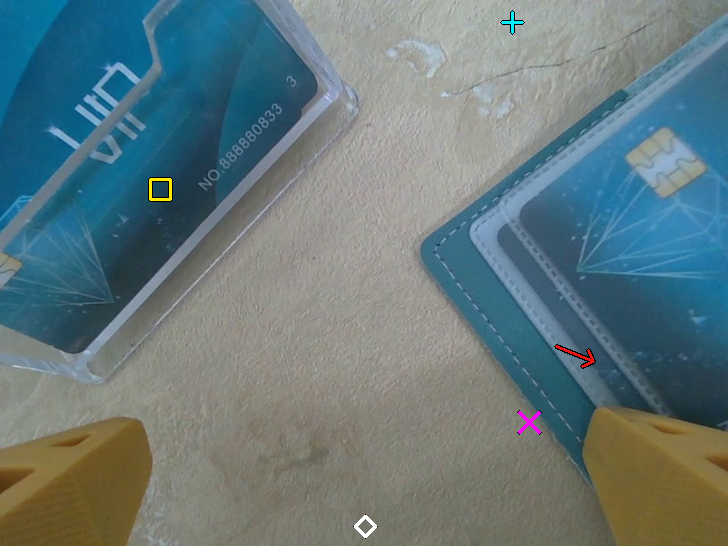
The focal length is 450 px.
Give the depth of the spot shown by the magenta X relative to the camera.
99 mm, roughly.
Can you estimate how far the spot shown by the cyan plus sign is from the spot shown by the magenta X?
I get 98 mm.
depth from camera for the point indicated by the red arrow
Estimated at 93 mm.
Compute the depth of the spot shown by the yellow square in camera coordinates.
The spot shown by the yellow square sits about 102 mm away.
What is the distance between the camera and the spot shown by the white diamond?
Around 103 mm.
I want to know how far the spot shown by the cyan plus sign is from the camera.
Roughly 111 mm.
